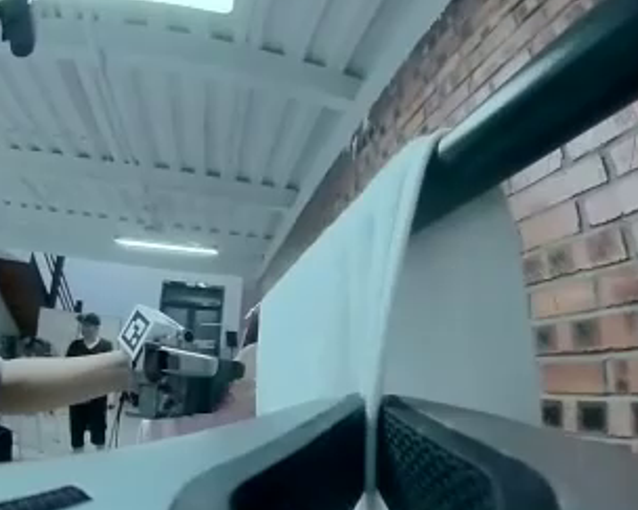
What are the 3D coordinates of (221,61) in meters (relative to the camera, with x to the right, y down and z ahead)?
(-0.521, -0.972, 1.449)

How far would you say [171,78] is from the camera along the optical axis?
172.0cm

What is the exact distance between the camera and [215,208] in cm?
350.0

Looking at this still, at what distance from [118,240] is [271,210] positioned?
1.769 m

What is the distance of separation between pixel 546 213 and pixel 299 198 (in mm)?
2209

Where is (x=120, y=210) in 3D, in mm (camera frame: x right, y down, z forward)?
(-2439, -515, 3624)

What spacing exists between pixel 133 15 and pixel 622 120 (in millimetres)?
1985

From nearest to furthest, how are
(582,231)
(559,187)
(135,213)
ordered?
(582,231)
(559,187)
(135,213)

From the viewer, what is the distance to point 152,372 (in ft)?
1.347

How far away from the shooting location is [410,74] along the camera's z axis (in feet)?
3.203

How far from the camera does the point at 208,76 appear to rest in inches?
59.07

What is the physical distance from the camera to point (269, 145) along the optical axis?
236.6 cm

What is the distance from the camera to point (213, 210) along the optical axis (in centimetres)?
353.6

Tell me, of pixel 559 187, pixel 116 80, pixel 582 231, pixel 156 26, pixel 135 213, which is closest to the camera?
pixel 582 231

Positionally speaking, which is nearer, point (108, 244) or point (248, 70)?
point (248, 70)

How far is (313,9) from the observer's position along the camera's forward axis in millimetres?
1266

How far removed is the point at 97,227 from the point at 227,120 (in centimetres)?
285.3

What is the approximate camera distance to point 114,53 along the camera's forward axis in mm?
1299

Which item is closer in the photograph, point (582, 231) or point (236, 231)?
point (582, 231)

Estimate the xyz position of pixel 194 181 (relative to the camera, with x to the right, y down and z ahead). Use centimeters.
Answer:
(-115.1, -65.9, 280.8)

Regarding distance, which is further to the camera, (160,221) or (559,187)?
(160,221)

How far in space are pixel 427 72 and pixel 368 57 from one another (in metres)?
0.822

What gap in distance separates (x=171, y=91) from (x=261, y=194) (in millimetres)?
1309
